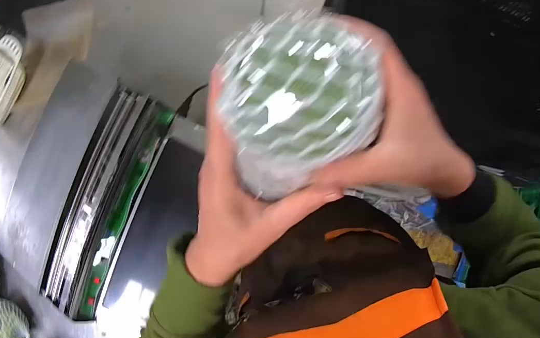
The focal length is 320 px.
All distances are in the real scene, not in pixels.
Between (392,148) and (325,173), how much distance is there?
0.056 meters

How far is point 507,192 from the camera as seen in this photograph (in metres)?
0.267

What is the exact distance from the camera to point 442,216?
314mm

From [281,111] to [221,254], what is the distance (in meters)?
0.137

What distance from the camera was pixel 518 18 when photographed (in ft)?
1.767

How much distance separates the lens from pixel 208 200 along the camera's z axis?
24.6 centimetres

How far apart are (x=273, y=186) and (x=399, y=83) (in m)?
0.121

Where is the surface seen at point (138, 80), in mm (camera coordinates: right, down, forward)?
(-385, -240, 833)

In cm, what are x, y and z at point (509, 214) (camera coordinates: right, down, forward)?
(24.9, 6.0, 26.4)

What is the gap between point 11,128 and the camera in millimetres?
700

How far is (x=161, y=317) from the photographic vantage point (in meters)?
0.299

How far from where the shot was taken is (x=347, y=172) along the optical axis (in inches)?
8.03

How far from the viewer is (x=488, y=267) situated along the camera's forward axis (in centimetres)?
28.1

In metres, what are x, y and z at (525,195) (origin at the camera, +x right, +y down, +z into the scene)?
(1.038, 0.160, 0.989)

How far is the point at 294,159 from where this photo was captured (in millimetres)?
190
